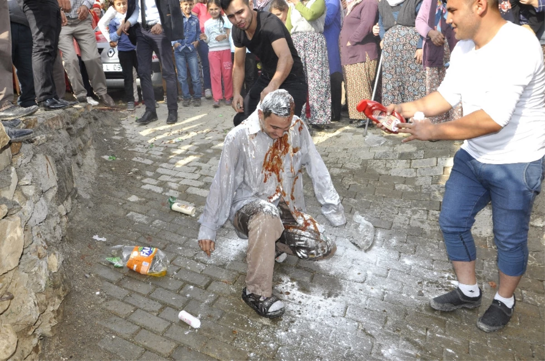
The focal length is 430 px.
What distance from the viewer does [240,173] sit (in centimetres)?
338

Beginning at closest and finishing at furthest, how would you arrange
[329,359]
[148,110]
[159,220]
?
[329,359] → [159,220] → [148,110]

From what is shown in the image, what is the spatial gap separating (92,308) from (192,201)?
1.96m

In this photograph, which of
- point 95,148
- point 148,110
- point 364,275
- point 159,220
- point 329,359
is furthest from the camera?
point 148,110

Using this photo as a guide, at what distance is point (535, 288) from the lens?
11.1 ft

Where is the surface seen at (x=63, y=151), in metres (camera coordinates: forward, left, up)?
(4.37, 2.12, 0.30)

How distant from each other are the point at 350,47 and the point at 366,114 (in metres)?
4.18

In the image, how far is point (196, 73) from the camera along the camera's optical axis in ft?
28.3

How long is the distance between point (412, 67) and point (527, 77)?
14.1ft

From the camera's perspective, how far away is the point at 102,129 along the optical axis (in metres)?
6.79

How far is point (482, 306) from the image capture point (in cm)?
322

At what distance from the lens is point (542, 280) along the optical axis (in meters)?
3.47

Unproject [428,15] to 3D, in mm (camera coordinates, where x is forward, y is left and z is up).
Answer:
(5848, -2119, 2248)

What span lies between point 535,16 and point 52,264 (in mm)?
5478

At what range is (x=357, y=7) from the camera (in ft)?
22.5

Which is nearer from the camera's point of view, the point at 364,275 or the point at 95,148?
the point at 364,275

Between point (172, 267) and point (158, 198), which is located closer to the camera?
point (172, 267)

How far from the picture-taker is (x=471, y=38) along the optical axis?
2611 mm

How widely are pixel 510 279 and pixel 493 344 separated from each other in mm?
446

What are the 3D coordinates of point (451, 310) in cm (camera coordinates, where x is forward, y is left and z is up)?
(317, -132, -96)

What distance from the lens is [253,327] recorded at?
305cm

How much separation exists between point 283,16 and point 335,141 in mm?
2114

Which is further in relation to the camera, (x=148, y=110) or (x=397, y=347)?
(x=148, y=110)
